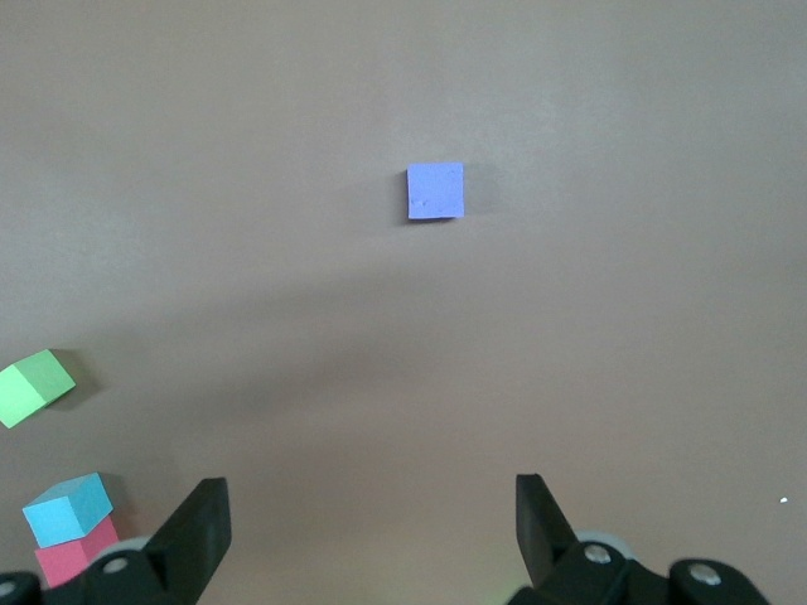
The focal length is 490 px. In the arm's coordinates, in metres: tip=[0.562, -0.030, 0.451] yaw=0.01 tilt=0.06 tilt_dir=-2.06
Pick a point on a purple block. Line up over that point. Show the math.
Purple block: at (435, 183)
Spot straight below the gripper: (405, 290)
Error right in the picture ≈ 0.036 m
Error up in the picture ≈ 0.125 m
Picture right, in the arm's axes = (cos(yaw), sin(yaw)) = (cos(0.01), sin(0.01)) = (1.000, 0.010)
Picture up, in the arm's axes = (-sin(yaw), cos(yaw)) = (-0.010, 1.000)
Move = error right × picture right + error up × picture up = 0.036 × (1.000, 0.010) + 0.125 × (-0.010, 1.000) = (0.035, 0.125) m
Target = tip + move = (0.562, -0.030) + (0.035, 0.125) = (0.597, 0.095) m
Length of the move = √(0.035² + 0.125²) = 0.130 m
Lined up already (within 0.02 m)? 0.130 ≥ 0.02, so no
